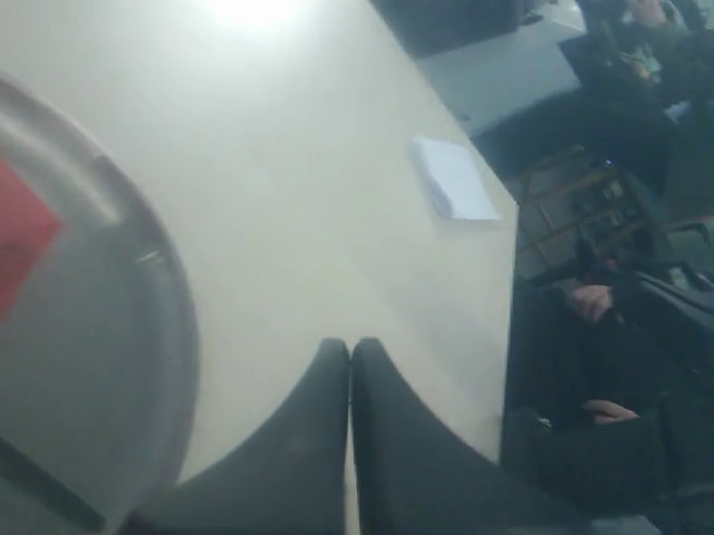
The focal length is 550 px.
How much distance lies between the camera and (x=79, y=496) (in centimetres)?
23.2

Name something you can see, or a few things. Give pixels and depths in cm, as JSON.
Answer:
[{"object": "tray", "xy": [123, 334], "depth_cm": 27.8}, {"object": "white paper", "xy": [454, 178], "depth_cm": 62.9}]

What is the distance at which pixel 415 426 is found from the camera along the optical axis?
0.08m

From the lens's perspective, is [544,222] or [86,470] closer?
[86,470]

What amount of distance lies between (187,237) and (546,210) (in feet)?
7.81

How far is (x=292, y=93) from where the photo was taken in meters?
0.48

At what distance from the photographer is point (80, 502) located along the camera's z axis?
232 mm

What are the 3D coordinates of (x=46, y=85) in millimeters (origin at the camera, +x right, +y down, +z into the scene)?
(-174, -89, 313)

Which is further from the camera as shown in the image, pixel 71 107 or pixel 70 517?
pixel 71 107

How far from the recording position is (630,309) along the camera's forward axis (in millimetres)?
315

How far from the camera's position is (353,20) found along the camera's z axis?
25.05 inches

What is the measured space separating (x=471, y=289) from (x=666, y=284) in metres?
0.26

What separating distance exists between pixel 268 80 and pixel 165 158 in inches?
5.88

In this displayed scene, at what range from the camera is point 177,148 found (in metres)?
0.36

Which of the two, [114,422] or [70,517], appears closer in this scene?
[70,517]

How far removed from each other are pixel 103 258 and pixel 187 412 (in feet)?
0.30

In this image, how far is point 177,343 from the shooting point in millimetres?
288

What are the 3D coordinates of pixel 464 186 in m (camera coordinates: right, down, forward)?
(0.128, -0.066, 0.643)
